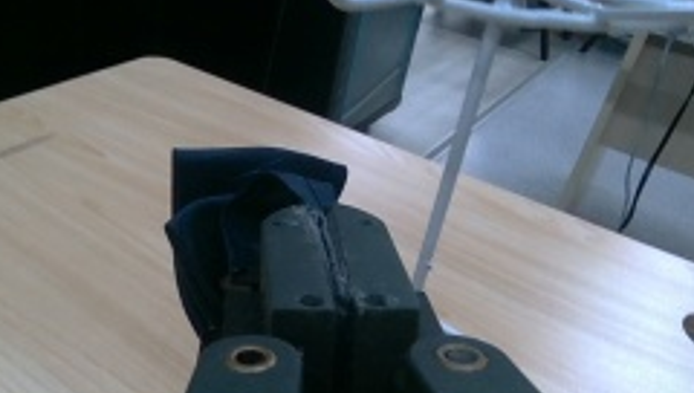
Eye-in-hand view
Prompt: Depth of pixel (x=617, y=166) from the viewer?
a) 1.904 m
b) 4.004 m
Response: a)

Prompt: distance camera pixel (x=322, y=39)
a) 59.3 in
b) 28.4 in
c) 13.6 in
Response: a)

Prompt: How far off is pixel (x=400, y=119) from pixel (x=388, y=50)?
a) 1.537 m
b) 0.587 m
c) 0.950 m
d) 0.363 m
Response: d)

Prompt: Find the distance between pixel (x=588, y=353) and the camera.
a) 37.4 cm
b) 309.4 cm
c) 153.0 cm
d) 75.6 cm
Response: a)

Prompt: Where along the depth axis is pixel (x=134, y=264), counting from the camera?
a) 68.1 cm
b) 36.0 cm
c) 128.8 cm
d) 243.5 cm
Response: b)

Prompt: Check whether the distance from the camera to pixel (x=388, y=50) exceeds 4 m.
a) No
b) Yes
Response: a)

